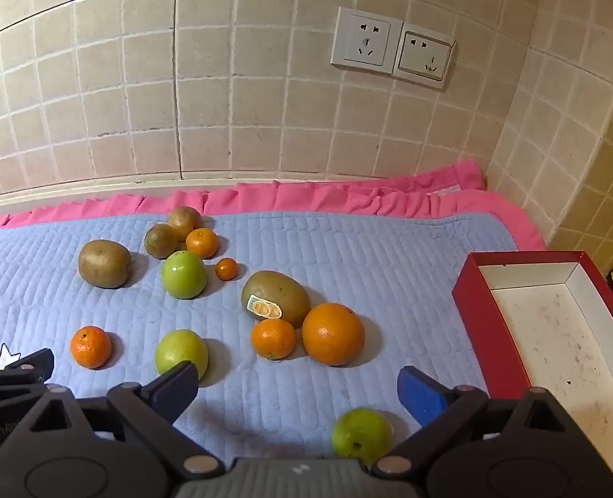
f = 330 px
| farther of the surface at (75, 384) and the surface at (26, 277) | The surface at (26, 277) |
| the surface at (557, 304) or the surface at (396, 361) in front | The surface at (396, 361) |
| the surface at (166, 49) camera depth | 355 millimetres |
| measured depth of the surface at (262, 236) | 425 millimetres |
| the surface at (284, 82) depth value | 414 millimetres |
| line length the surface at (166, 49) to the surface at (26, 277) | 346 millimetres |
